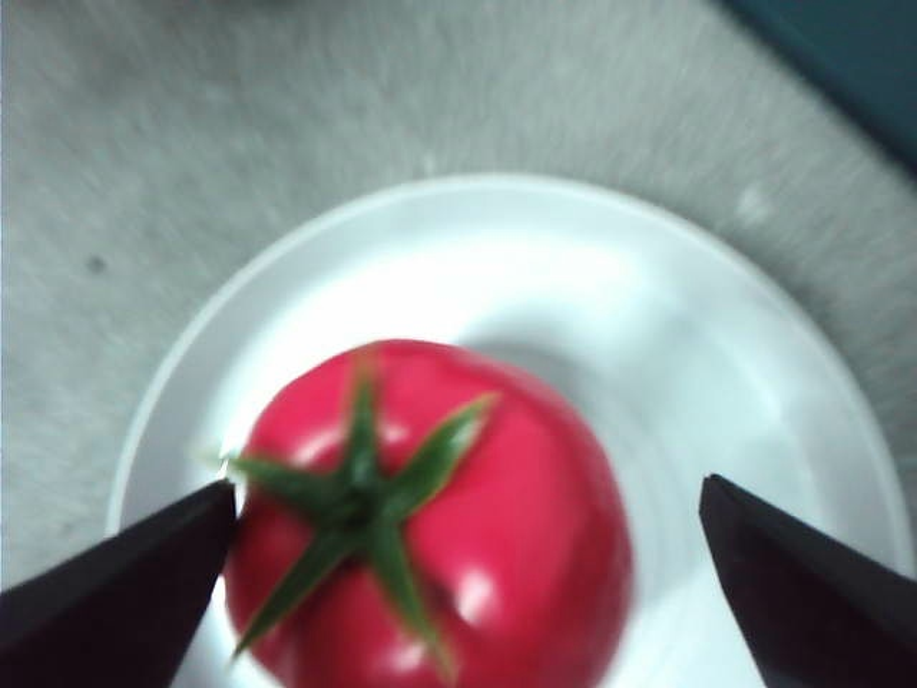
Is the gripper currently to the right of the plate at pixel (717, 330), so that it must move left?
1: Yes
2: No
Answer: 2
Would the gripper still be short of the plate at pixel (717, 330) after advancing 0.08 meters in the direction it points?
1: No
2: Yes
Answer: 1
How far apart sideways are the gripper tips and the tomato at pixel (431, 518), and in what direction? (in m)
Answer: left by 0.007 meters
In the gripper's camera frame: up or down to point at the plate at pixel (717, 330)?
1: up
2: down
Answer: 1
